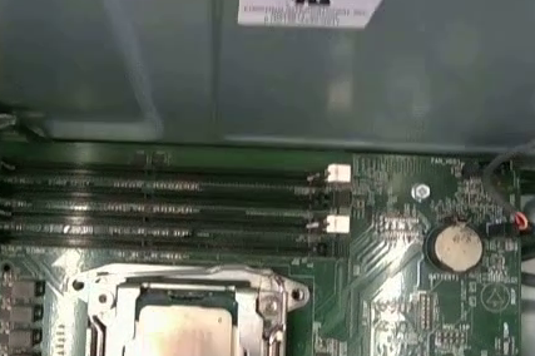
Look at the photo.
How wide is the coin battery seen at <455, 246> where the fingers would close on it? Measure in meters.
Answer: Something like 0.024 m.
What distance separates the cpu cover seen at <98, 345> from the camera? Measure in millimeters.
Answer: Roughly 207 mm.
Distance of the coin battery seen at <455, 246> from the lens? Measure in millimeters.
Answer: The camera is 207 mm from the coin battery seen at <455, 246>.
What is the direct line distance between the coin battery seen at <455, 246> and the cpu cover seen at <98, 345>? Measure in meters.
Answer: Best guess: 0.155 m.
